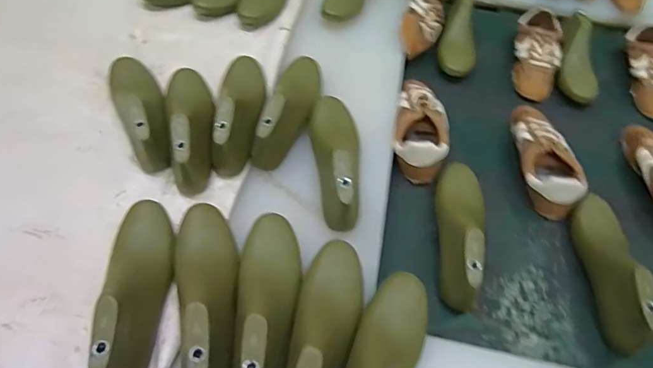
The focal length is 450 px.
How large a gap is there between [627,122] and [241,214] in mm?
806

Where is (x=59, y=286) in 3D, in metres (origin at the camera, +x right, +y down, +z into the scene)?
(-0.362, 0.139, 0.598)

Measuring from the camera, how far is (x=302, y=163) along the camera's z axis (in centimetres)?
73.1

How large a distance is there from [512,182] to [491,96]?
0.698ft

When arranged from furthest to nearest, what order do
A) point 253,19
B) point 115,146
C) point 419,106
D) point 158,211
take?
point 253,19 → point 419,106 → point 115,146 → point 158,211

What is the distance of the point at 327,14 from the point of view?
94.2 cm

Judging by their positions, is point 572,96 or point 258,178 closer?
point 258,178

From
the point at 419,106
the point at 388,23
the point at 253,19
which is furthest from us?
the point at 388,23

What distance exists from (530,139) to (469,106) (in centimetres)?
16.4

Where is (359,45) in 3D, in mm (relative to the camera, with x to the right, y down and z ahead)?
(72, -308, 980)

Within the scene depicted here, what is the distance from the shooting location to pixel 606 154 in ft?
2.862

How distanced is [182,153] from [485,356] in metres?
0.519

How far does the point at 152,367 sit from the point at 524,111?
2.496 feet

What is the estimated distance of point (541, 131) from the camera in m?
0.806

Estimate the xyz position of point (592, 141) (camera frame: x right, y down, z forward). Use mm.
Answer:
(525, -86, 894)

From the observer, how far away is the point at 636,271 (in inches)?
24.60

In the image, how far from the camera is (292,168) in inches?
28.65

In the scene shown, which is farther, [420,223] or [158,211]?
[420,223]

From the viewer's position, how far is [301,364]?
48.1 cm

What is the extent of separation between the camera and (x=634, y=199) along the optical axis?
814mm

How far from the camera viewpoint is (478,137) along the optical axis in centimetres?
88.9

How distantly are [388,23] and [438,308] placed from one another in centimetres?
64.3

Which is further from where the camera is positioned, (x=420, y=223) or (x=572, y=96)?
(x=572, y=96)
